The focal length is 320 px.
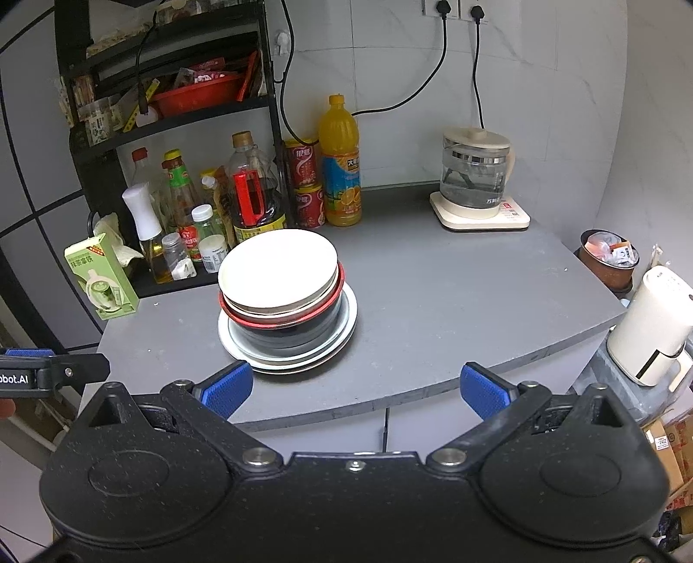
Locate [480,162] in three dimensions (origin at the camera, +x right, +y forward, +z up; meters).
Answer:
(0.257, 0.587, 0.258)

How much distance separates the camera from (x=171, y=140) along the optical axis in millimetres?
572

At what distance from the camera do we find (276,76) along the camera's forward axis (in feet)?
1.769

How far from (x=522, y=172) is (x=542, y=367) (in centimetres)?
62.1

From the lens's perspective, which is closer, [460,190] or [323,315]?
[323,315]

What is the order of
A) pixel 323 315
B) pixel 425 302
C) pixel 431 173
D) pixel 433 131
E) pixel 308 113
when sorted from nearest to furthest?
pixel 323 315
pixel 425 302
pixel 308 113
pixel 433 131
pixel 431 173

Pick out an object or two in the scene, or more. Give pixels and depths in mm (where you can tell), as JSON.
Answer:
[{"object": "white appliance", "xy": [654, 325]}, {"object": "orange juice bottle", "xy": [340, 163], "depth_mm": 621}, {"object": "glass kettle", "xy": [477, 178]}]

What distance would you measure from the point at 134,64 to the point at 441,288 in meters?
0.778

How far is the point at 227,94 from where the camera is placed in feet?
1.470

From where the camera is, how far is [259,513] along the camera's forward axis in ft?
0.136

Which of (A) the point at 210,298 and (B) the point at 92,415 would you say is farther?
(A) the point at 210,298

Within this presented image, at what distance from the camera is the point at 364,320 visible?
1.639 feet

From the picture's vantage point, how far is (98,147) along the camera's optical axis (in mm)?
398

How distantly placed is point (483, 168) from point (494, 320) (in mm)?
320

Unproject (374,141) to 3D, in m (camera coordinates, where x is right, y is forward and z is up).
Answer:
(0.045, 0.699, 0.344)

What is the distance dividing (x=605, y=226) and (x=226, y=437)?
1.398 meters

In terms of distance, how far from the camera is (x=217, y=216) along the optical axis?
556mm

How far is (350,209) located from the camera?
27.37 inches
